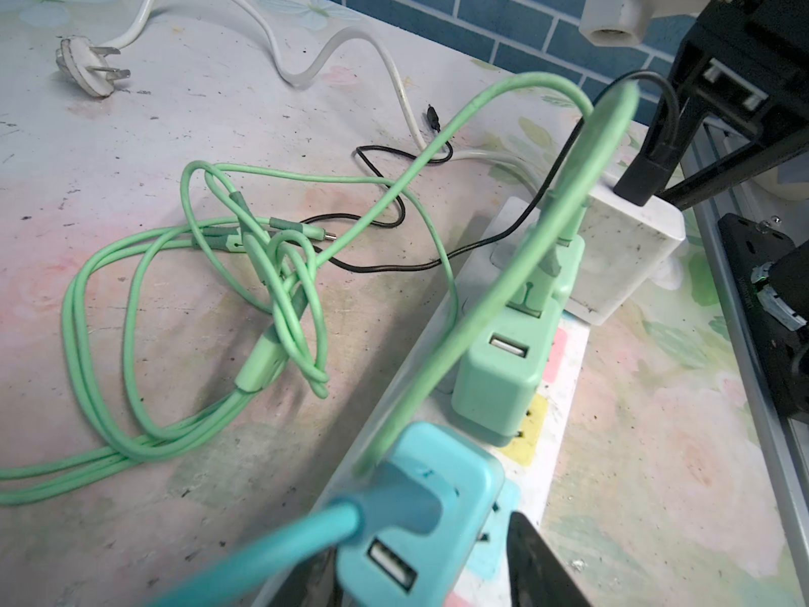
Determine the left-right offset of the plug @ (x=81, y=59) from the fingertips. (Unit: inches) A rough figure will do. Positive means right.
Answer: -9
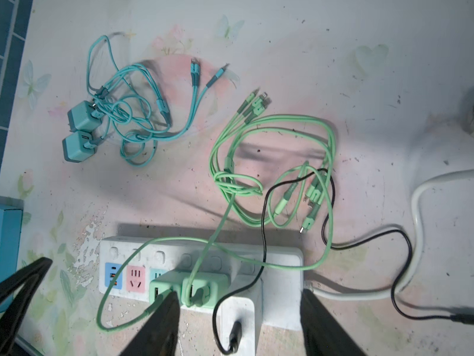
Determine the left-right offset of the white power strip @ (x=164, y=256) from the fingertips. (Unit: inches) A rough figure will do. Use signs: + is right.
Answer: -4
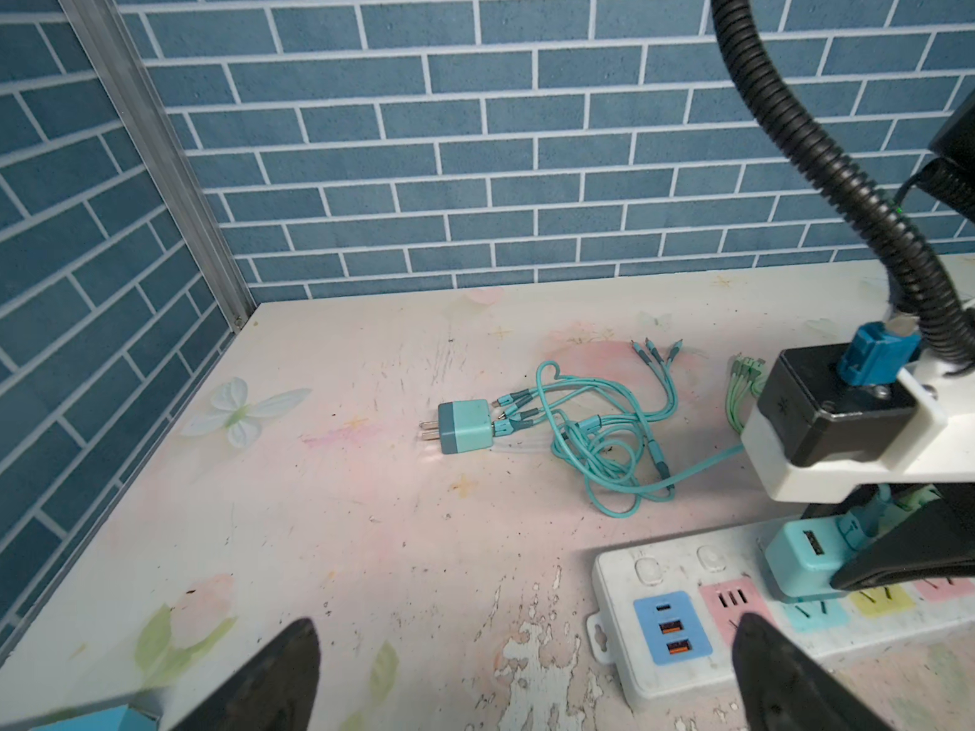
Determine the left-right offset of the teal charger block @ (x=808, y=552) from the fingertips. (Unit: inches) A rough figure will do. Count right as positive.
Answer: +5
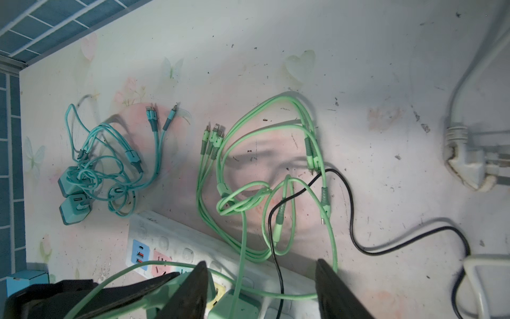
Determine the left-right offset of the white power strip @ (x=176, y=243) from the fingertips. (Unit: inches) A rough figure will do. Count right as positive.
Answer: -4
